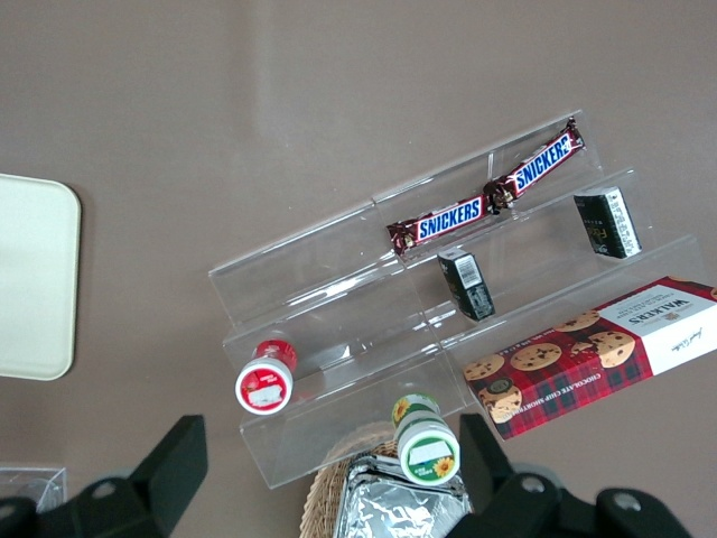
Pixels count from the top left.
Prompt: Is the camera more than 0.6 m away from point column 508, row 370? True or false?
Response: false

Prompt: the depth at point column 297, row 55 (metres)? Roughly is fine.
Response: Close to 0.54 m.

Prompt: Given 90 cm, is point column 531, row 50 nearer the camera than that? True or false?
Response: true

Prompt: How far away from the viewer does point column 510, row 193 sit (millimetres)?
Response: Estimated at 509 mm.

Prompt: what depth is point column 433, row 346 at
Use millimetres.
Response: It's about 447 mm away.

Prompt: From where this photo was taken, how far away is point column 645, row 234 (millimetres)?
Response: That's 574 mm.

